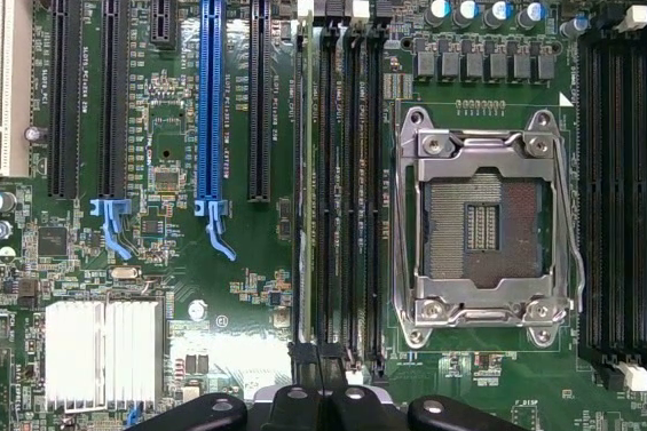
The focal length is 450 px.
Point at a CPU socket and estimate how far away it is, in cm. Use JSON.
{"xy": [484, 250], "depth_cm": 19.2}
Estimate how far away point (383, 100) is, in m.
0.193
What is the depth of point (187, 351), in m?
0.190
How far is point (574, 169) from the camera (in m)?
0.197
